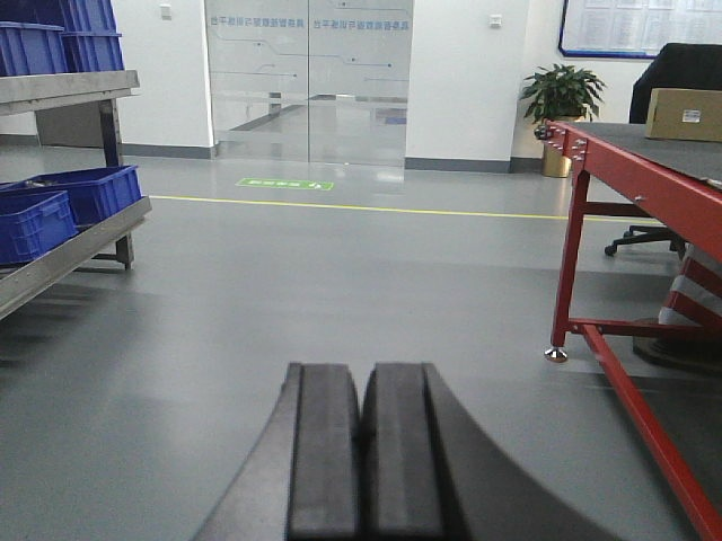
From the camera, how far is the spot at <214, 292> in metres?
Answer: It's 2.41 m away.
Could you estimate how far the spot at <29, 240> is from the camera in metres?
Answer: That's 1.77 m.
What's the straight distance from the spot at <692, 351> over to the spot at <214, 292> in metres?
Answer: Estimated: 1.85 m.
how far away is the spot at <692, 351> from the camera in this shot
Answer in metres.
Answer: I'd estimate 1.94 m.
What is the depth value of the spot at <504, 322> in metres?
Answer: Maybe 2.21 m.
